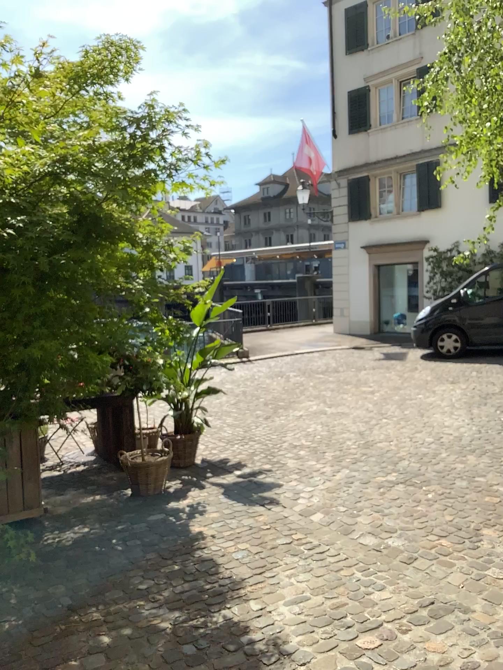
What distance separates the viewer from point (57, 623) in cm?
263

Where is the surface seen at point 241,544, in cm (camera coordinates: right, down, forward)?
(-7, 131, 348)

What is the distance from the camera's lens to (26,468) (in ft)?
12.8

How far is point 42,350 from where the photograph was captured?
2766mm

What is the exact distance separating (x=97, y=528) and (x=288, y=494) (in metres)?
1.42

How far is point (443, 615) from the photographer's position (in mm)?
2592

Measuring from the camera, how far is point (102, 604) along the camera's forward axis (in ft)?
9.19

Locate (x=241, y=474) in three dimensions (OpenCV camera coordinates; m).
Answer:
(-0.10, 1.22, 4.86)

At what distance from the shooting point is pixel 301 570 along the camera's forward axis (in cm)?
310

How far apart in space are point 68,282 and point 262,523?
2.06 m

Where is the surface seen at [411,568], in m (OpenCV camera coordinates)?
(0.86, 1.27, 3.06)

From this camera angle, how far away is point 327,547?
3.38m

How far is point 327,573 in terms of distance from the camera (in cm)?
305

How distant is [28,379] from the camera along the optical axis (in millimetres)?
2904

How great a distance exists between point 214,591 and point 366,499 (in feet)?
5.18
